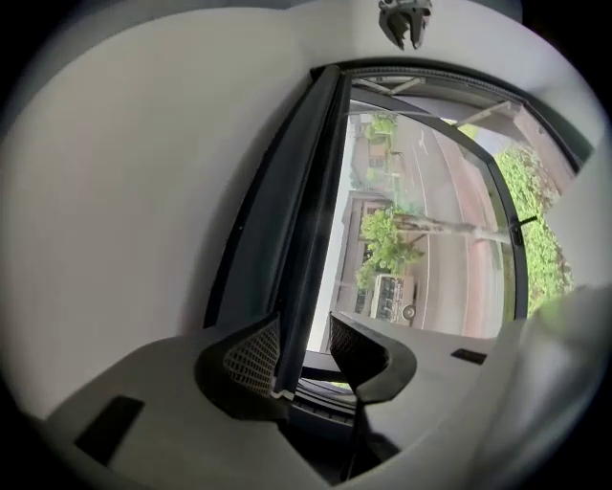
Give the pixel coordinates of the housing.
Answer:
(307, 221)

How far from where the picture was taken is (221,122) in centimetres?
15.6

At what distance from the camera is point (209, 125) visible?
0.467 ft
